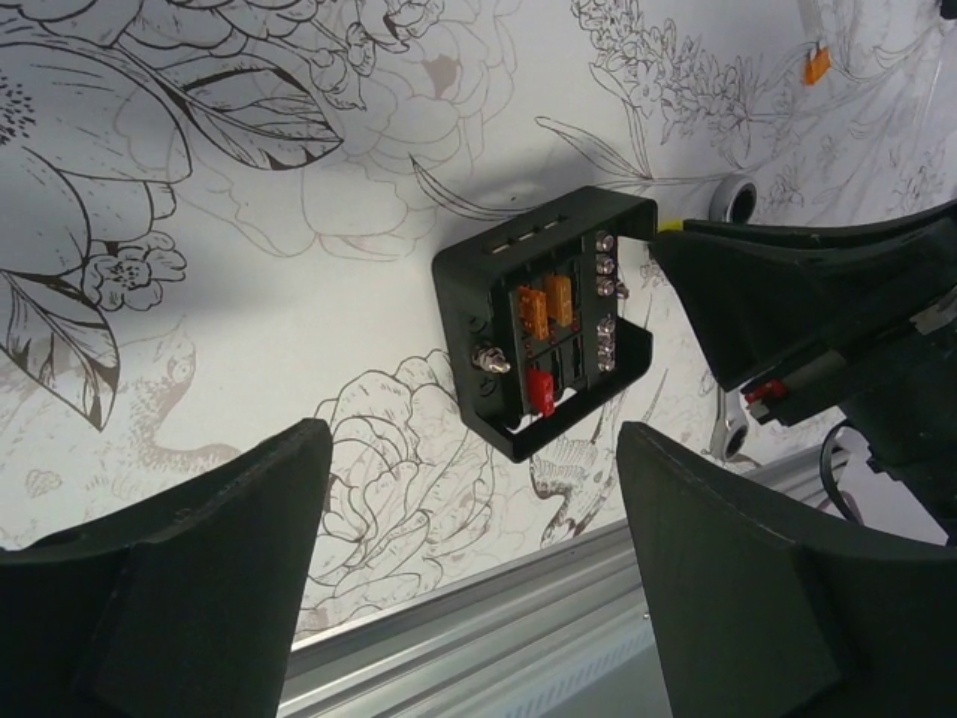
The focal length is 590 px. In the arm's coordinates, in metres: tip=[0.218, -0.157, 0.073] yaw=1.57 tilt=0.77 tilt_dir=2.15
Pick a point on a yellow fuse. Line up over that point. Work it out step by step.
Yellow fuse: pixel (557, 284)
Spot straight below the gripper: (330, 339)
Offset right in the image ≈ 0.074 m
Offset up in the image ≈ 0.011 m
Image right, in the arm's axes = (cos(yaw), sin(yaw)) = (cos(1.57), sin(1.57)) = (0.001, 1.000)
Image up, in the arm's axes = (-sin(yaw), cos(yaw)) = (-1.000, 0.001)
Move = offset right × image right + offset up × image up = 0.074 × (0.001, 1.000) + 0.011 × (-1.000, 0.001) = (-0.011, 0.074) m
Goal = tip + move = (0.218, -0.157) + (-0.011, 0.074) = (0.207, -0.083) m
Length of the move = √((-0.011)² + 0.074²) = 0.075 m
Lined up already (within 0.02 m)? 0.075 ≥ 0.02, so no
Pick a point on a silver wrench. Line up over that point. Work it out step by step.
Silver wrench: pixel (728, 434)
Spot straight below the gripper: (330, 339)
Offset right in the image ≈ 0.293 m
Offset up in the image ≈ -0.165 m
Image right, in the arm's axes = (cos(yaw), sin(yaw)) = (cos(1.57), sin(1.57)) = (0.001, 1.000)
Image up, in the arm's axes = (-sin(yaw), cos(yaw)) = (-1.000, 0.001)
Move = offset right × image right + offset up × image up = 0.293 × (0.001, 1.000) + (-0.165) × (-1.000, 0.001) = (0.165, 0.293) m
Goal = tip + move = (0.218, -0.157) + (0.165, 0.293) = (0.383, 0.136) m
Length of the move = √(0.165² + 0.293²) = 0.336 m
Lined up already (within 0.02 m)? 0.336 ≥ 0.02, so no
